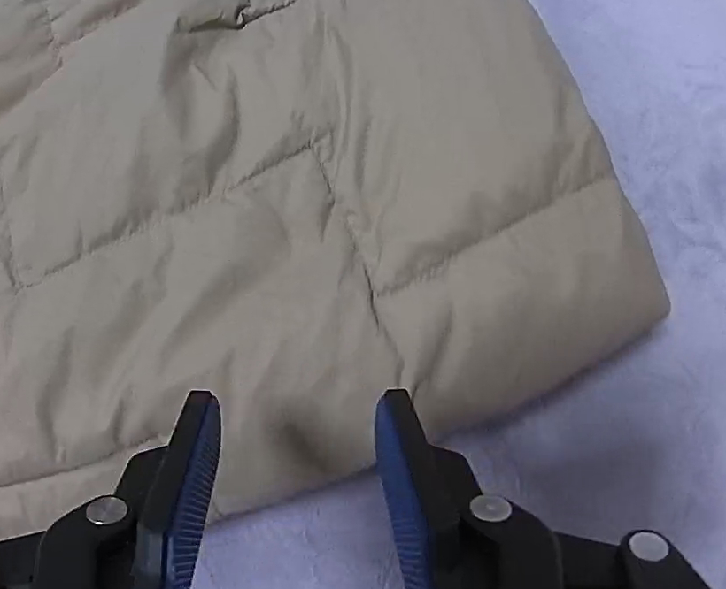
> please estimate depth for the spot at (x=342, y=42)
around 0.174 metres
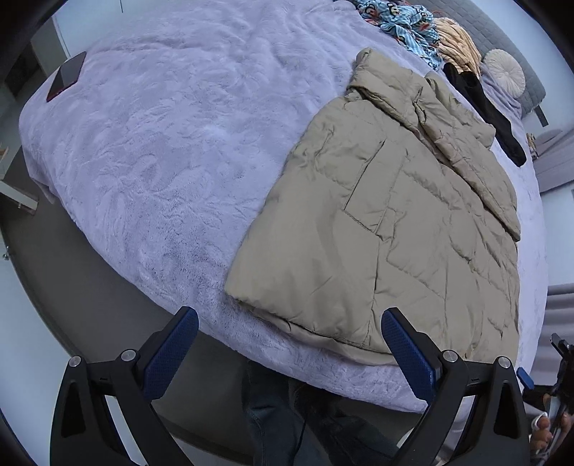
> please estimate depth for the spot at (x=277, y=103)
around 0.235 metres
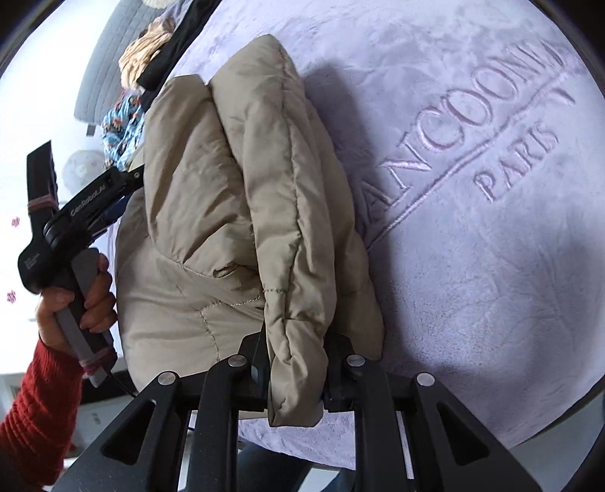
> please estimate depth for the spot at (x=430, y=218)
around 0.105 metres
